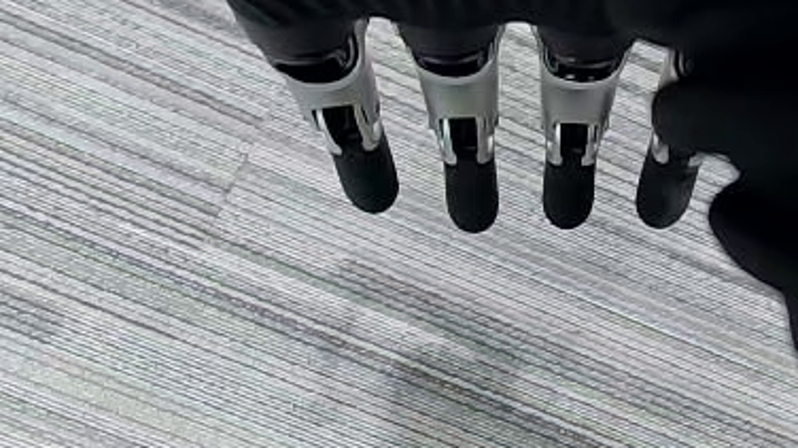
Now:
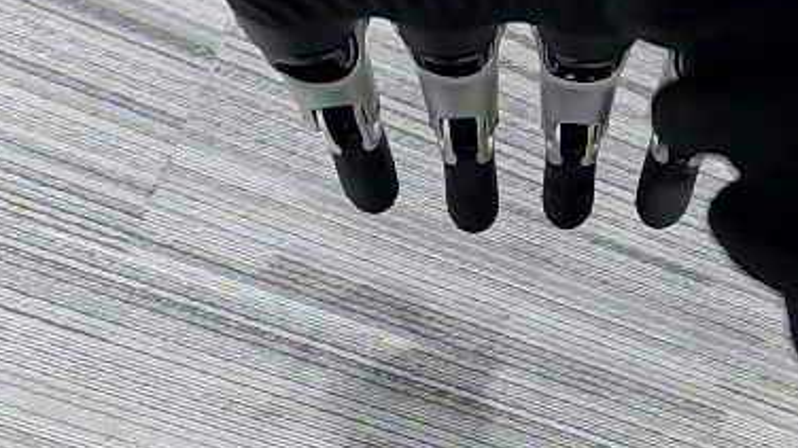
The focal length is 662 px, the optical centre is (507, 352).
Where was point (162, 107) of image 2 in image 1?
[242, 105]
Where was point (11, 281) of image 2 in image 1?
[87, 274]
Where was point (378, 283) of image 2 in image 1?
[447, 291]
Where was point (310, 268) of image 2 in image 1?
[380, 273]
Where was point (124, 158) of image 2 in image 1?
[202, 155]
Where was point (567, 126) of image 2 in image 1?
on the gripper
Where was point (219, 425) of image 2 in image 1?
[282, 430]
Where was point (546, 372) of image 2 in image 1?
[615, 392]
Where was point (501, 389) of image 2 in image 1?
[568, 408]
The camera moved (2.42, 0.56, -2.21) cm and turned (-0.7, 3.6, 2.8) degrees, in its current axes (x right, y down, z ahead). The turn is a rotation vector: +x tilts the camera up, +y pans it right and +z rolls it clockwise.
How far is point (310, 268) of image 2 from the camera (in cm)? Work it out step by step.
In image 1: (380, 273)
Lens distortion: small
Without the rotation = (380, 273) rotated by (0.7, -3.6, -2.8) degrees = (332, 271)
Shift in x = 332 - 310 = 22 px
Pixels from centre = 332 - 507 = -175 px
Depth = (focal length * move right - pixels from centre * move ahead) / shift = (662 * 2.42 - (-175) * (-2.21)) / 22 = (1602.04 - 386.75) / 22 = 1215.29 / 22 = 55.2 cm
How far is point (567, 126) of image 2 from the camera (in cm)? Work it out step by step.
In image 1: it moves with the camera, so can't triangulate
Depth by eye ≈ 16.4 cm
